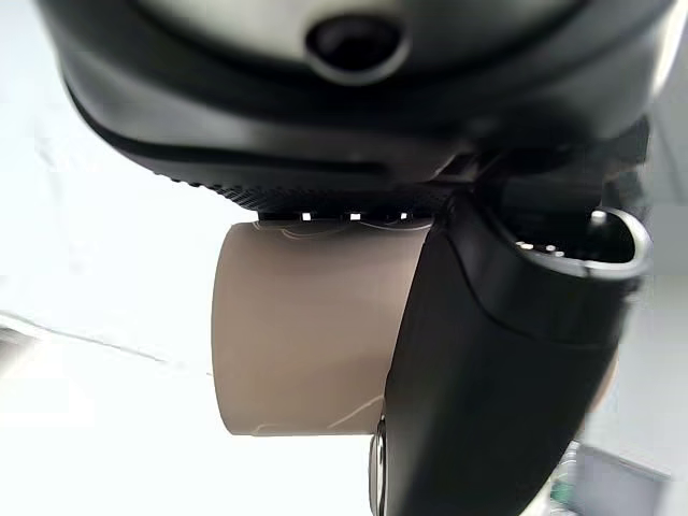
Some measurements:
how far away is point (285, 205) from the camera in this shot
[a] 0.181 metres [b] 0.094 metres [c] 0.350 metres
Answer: b
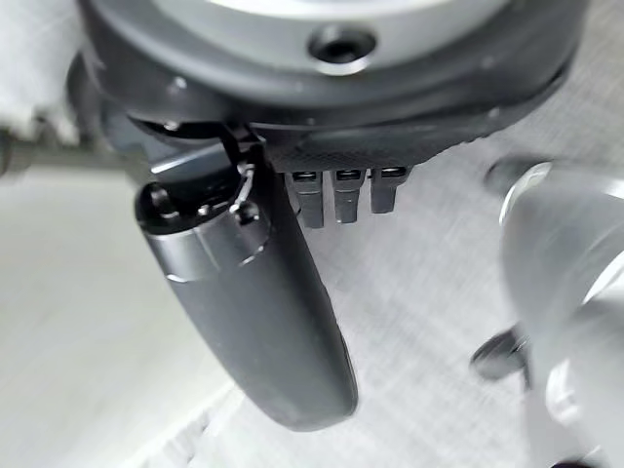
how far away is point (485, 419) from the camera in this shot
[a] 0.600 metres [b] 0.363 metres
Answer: a
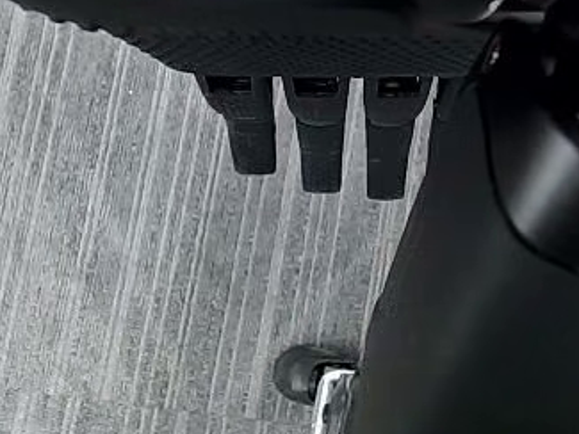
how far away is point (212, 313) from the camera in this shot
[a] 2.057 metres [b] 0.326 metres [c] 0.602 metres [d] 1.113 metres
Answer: c
